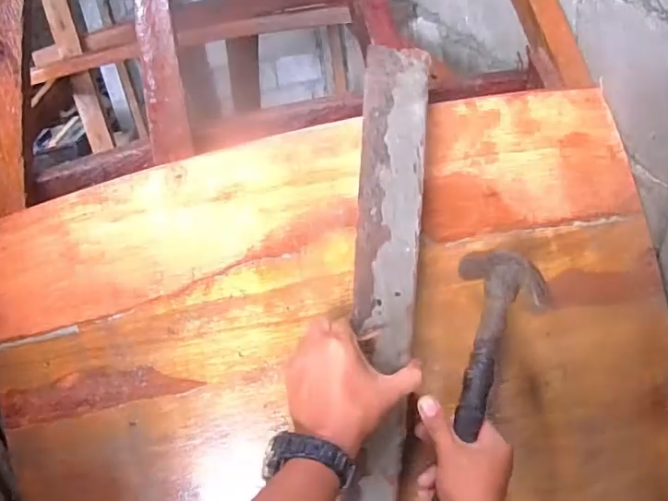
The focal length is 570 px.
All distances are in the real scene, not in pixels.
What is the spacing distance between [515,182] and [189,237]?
377 millimetres

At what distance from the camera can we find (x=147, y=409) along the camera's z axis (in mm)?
603

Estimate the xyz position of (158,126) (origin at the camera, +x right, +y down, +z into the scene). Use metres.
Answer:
(-0.216, -0.157, 0.671)

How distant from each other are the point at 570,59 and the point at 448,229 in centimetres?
30.2

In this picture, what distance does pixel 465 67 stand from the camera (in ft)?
3.694

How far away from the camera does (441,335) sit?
1.958 feet

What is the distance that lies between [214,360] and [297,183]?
0.219 metres

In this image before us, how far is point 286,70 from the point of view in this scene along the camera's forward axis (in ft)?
11.527

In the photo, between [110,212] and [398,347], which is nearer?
[398,347]

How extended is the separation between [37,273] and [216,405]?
0.912 feet

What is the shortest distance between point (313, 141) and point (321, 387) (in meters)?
0.293

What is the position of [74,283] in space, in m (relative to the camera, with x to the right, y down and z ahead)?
(-0.310, 0.032, 0.629)

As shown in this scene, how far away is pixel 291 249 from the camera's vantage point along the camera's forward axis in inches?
24.78

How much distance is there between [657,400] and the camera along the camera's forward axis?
57.8cm

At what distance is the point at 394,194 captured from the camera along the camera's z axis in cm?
57.6

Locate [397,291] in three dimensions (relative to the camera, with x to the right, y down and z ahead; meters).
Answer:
(0.063, 0.041, 0.560)

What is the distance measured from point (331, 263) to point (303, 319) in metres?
0.069

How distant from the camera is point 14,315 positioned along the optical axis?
2.037 feet

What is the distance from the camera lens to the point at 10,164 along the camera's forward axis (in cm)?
67.3
